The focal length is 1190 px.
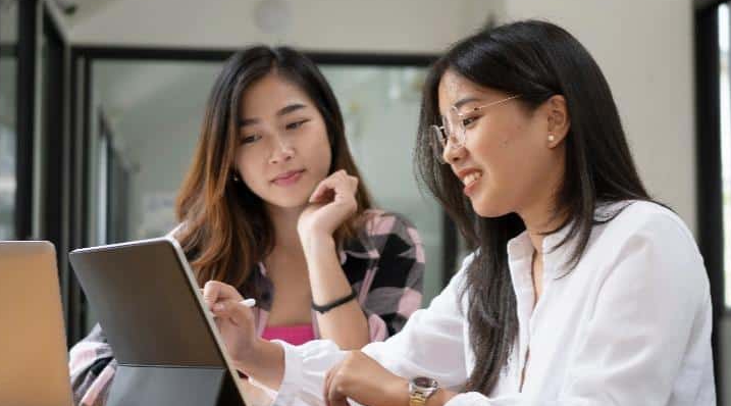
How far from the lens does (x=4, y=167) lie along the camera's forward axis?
17.3ft

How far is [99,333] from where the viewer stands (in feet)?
8.14

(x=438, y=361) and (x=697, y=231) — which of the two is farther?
(x=697, y=231)

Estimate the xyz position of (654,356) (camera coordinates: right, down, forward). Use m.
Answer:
(0.36, 0.19, 1.50)

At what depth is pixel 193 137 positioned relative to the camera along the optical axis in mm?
6791

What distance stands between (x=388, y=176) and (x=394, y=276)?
420 cm

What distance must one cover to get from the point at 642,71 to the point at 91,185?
3.15 m

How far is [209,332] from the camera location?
1.36m

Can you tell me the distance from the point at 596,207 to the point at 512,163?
14 cm

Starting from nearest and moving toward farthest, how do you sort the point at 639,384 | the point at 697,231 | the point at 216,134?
the point at 639,384
the point at 216,134
the point at 697,231

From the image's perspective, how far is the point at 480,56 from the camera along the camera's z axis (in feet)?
5.92

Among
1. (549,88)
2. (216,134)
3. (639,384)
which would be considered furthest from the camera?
(216,134)

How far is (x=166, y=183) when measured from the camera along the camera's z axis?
6785mm

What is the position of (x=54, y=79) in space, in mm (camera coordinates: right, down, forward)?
(-1695, -675, 6492)

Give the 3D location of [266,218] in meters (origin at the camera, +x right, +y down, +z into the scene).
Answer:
(-0.23, 0.04, 2.77)

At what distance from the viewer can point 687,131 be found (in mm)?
5627

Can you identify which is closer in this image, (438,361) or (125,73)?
(438,361)

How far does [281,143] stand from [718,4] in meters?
3.50

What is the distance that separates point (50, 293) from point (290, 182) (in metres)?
1.12

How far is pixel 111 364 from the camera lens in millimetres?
2254

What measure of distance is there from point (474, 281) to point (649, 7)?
404 cm

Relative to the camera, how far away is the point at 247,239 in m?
2.64
